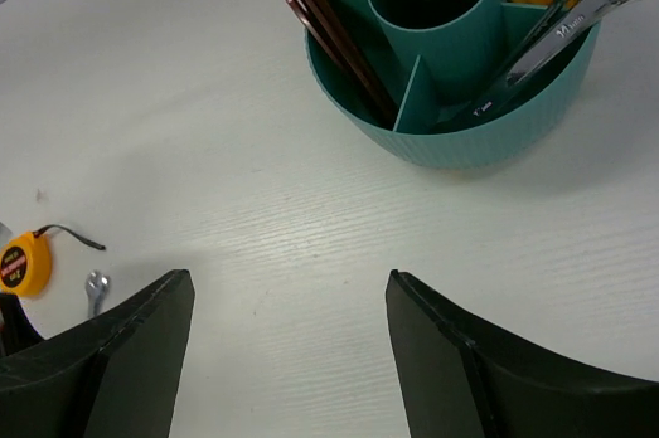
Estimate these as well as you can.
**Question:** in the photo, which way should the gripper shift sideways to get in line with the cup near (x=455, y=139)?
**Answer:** Right

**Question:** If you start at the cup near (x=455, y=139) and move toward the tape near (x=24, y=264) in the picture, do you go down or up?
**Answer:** Down

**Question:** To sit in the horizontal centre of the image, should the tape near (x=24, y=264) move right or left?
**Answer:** Right

